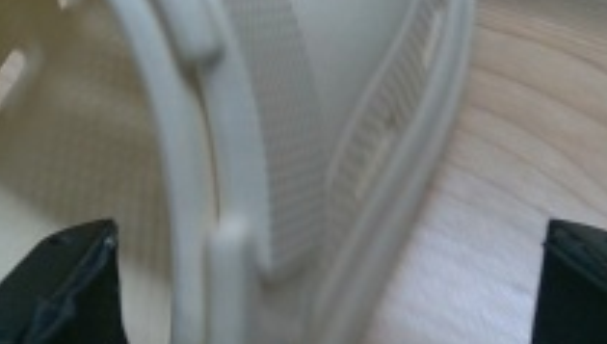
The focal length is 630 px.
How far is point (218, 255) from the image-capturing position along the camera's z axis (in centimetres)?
9.4

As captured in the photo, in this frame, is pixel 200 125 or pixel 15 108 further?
pixel 15 108

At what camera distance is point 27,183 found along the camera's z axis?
0.578 feet

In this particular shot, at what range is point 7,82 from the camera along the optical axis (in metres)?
0.181

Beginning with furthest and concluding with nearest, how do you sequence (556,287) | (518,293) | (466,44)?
1. (466,44)
2. (518,293)
3. (556,287)

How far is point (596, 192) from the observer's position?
0.154 m

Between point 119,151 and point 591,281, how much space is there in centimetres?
13.1

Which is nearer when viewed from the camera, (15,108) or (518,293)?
(518,293)

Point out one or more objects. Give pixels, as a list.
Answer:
- clog [313, 62]

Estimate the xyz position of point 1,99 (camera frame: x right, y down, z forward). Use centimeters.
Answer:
(-8.7, -2.1, 17.8)

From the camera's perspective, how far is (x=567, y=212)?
0.153 metres

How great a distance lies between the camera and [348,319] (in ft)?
0.473

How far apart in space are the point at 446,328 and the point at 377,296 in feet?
0.057

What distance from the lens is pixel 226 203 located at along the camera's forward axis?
9.6cm

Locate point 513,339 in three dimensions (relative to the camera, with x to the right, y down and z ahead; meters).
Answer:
(0.047, 0.038, 0.141)

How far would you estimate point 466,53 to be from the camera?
16.8 cm

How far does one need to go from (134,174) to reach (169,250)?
2.5 centimetres

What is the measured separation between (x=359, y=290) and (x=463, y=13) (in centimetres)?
7.6
